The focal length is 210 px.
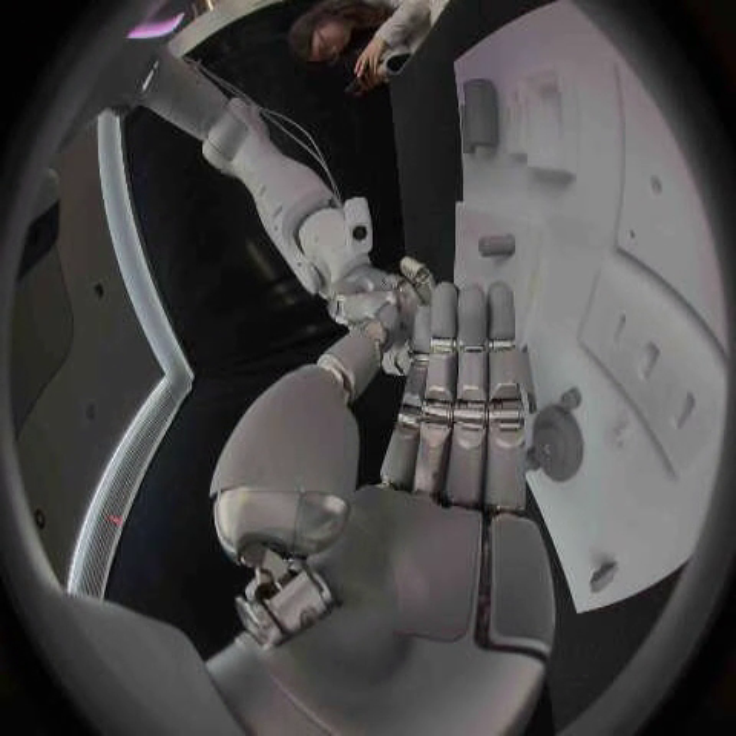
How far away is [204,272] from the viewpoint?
90.8 centimetres

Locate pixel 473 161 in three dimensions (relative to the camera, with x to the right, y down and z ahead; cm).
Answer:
(8.5, -13.8, 12.7)

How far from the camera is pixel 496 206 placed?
124mm

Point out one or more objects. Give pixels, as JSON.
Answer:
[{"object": "round peg", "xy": [555, 445]}]

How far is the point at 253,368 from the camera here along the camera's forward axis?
1.348 m

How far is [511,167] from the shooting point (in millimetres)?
97

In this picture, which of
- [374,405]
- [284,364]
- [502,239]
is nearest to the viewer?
[502,239]

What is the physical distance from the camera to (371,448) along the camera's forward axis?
77.1 centimetres

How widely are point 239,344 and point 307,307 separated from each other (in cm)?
56.4

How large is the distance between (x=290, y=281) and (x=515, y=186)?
1123mm

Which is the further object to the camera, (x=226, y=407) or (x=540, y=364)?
(x=226, y=407)

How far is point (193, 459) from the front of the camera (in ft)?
2.815

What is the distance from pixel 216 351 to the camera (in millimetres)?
1292

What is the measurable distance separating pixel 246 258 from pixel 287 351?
0.608m

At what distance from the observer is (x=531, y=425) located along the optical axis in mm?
156

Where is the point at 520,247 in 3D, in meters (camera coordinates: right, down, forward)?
(0.106, -0.069, 0.115)

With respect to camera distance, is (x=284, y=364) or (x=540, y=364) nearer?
(x=540, y=364)

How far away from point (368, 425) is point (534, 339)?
29.30 inches
